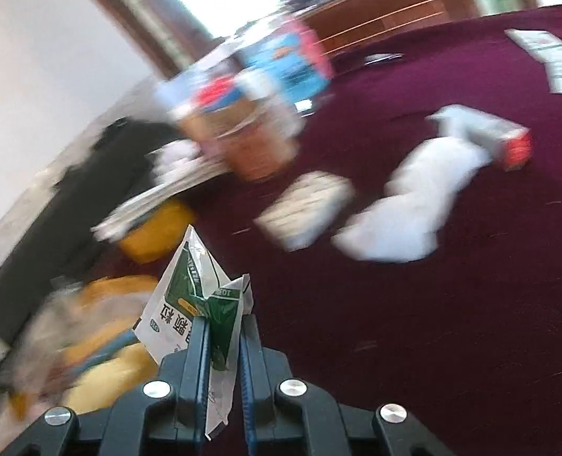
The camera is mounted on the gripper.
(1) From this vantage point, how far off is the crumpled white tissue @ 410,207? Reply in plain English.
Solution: I'd say 20.1 cm.
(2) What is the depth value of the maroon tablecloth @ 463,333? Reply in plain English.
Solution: Depth: 15.8 cm.
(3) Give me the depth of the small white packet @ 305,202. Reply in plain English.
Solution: The small white packet @ 305,202 sits about 29.3 cm away.
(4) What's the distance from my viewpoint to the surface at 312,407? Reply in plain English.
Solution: Roughly 6.8 cm from the viewpoint.
